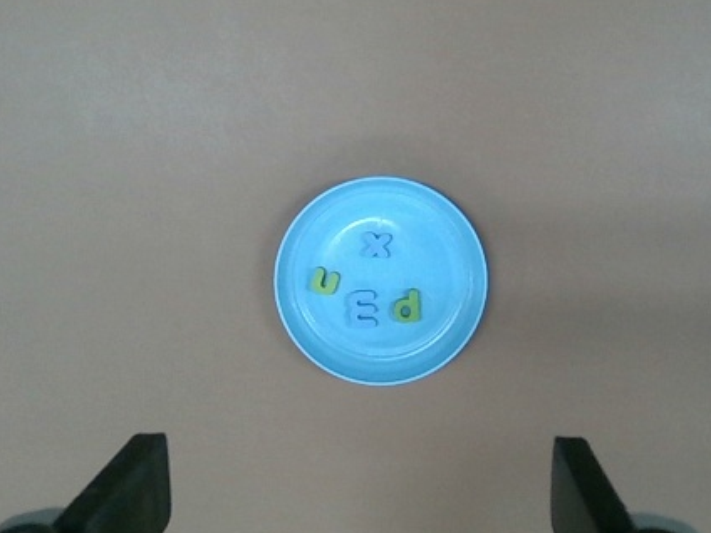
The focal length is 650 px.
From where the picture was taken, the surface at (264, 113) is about 0.613 meters away.
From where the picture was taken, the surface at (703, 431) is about 0.648 meters away.
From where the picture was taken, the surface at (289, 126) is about 0.614 meters away.
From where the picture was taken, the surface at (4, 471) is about 0.688 meters away.
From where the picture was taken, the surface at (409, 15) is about 0.591 meters away.
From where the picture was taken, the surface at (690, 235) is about 0.614 meters away.
